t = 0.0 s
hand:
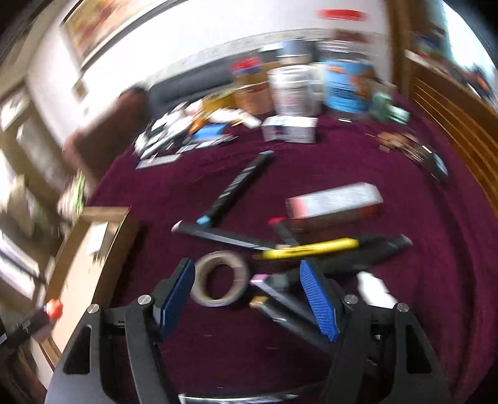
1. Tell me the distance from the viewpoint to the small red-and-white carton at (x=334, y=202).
0.176 m.
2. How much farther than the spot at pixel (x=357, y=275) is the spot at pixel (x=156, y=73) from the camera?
I'd say 1.174 m.
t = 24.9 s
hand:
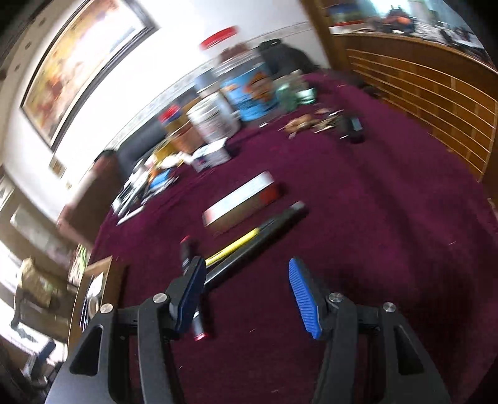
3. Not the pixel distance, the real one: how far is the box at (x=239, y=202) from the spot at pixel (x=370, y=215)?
About 0.149 m apart.
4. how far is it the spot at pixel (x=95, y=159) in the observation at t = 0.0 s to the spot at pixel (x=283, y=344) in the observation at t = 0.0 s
The distance is about 1.549 m.
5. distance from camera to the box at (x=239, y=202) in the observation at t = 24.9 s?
About 0.231 m.
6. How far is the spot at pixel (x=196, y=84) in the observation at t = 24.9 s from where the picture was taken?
0.441 m.
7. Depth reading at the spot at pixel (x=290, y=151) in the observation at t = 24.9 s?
About 0.293 m.
